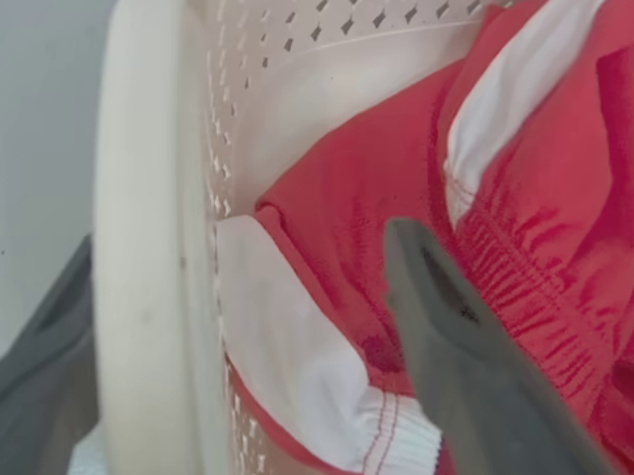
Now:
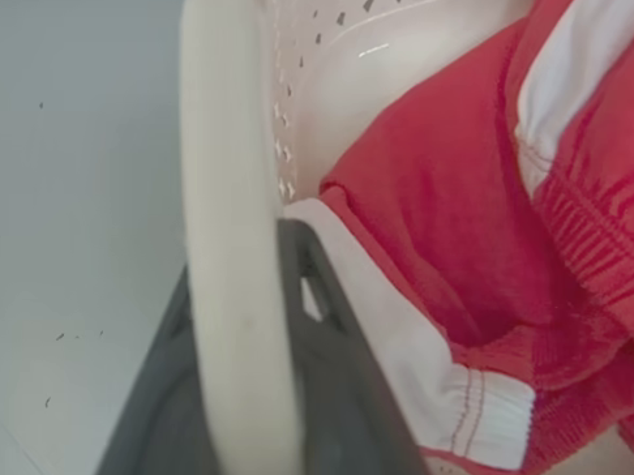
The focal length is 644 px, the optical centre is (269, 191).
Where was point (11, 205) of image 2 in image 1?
[38, 216]
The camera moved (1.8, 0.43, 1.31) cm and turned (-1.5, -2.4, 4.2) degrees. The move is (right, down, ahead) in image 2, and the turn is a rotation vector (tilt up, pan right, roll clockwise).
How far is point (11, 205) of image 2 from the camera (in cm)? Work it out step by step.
Match in image 1: (38, 216)
Lens distortion: small
Corrected for the turn = (38, 216) rotated by (1.5, 2.4, -4.2) degrees = (70, 215)
Disparity in x = 70 - 11 = 59 px
Pixels from centre = 70 - 269 = -199 px
Depth = (focal length × move right - pixels from centre × move ahead) / disparity = (644 × 1.8 - (-199) × 1.31) / 59 = (1159.2 - (-260.69)) / 59 = 1419.89 / 59 = 24.1 cm
